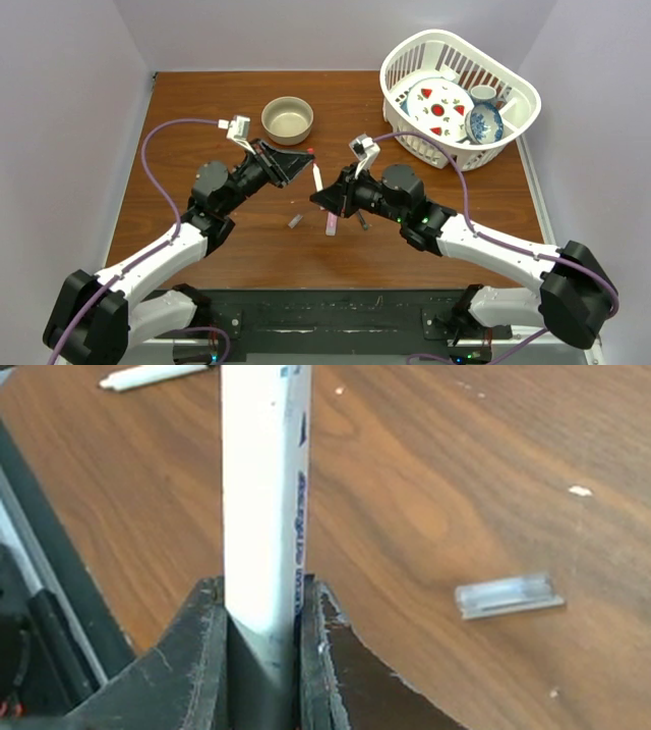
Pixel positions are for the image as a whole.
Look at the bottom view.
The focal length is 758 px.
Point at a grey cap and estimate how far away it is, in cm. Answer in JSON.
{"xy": [507, 596], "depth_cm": 32.6}
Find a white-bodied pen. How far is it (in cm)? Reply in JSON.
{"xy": [268, 476], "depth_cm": 10.6}
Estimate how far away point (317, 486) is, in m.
0.415
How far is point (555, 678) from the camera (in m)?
0.307
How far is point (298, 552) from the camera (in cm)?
11.6
